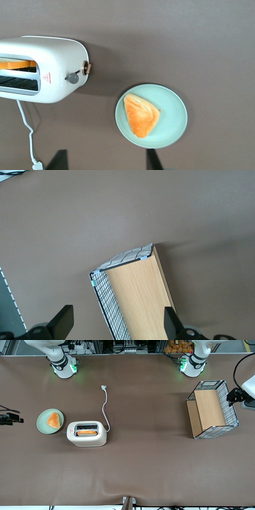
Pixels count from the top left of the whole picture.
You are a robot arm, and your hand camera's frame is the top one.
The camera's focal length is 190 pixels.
wrist view, how much up or down to line the jaws with the cream-white toaster @ x=31, y=70? up: 0.058 m
How far forward until the jaws are level with the pale green plate @ x=172, y=120? 0.360 m
can u tell if the cream-white toaster @ x=31, y=70 is left or right of gripper left
What distance along the pointing axis separates the jaws from the cream-white toaster @ x=31, y=70? 0.256 m
how far r the fingers from the orange pastry @ x=140, y=114 0.345 m
